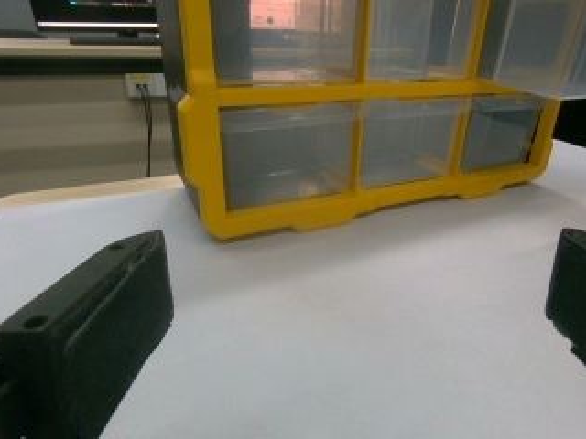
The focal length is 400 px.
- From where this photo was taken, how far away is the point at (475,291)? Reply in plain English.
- In camera coordinates, the point at (475,291) has a depth of 11 inches.
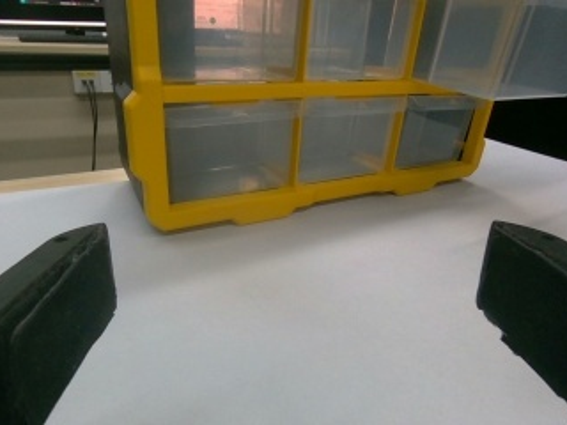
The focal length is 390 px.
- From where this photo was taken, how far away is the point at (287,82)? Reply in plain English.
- In camera coordinates, the point at (287,82) has a depth of 12 inches.
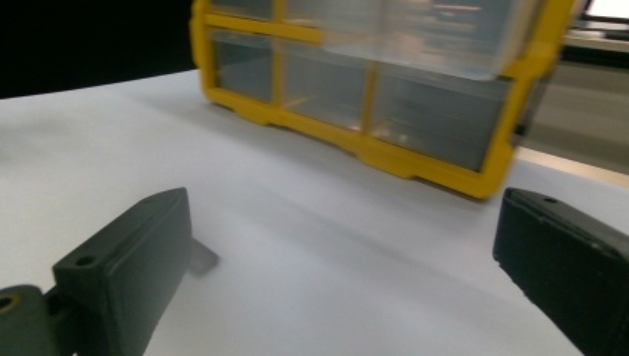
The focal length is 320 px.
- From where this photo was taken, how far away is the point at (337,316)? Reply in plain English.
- In camera coordinates, the point at (337,316) has a depth of 7 inches.
